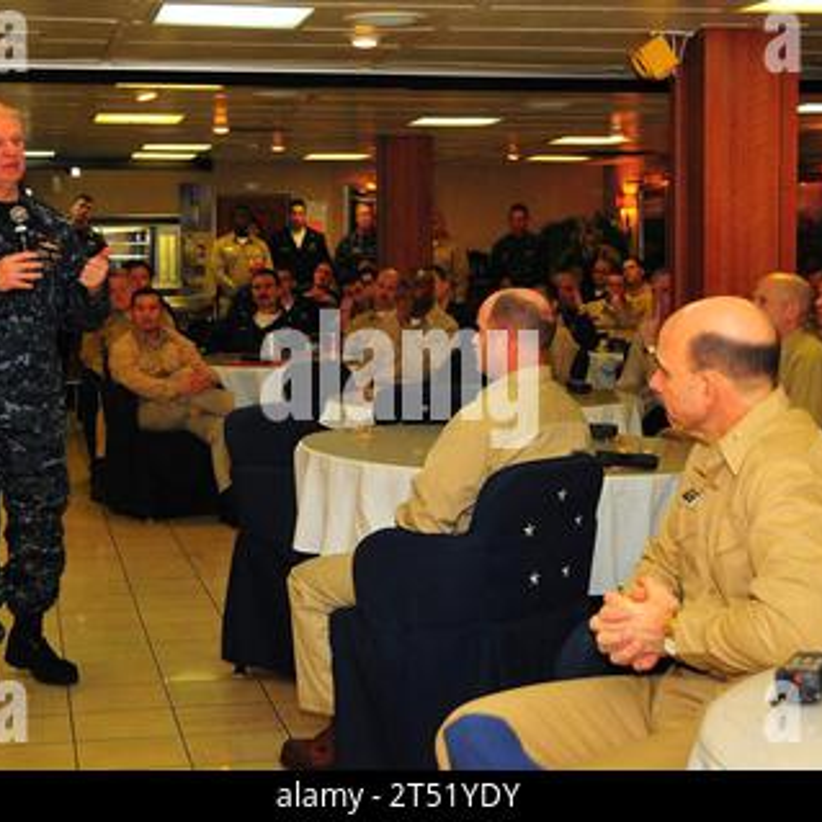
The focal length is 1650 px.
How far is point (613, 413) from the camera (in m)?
7.70
